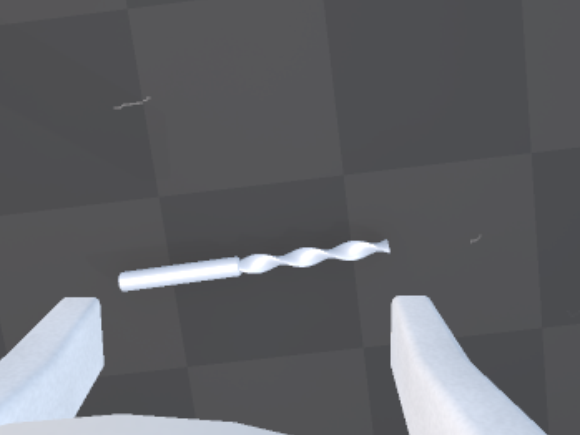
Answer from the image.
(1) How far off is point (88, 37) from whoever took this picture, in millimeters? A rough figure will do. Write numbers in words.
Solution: One hundred thirty-seven millimetres.
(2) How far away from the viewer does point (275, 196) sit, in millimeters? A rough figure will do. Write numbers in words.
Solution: One hundred forty-six millimetres.
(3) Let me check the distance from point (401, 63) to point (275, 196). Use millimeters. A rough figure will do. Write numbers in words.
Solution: Thirty-nine millimetres.
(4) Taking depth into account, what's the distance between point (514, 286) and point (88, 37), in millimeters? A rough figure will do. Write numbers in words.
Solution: One hundred seven millimetres.
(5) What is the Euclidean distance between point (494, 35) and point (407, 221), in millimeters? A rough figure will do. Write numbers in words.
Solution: Forty-four millimetres.
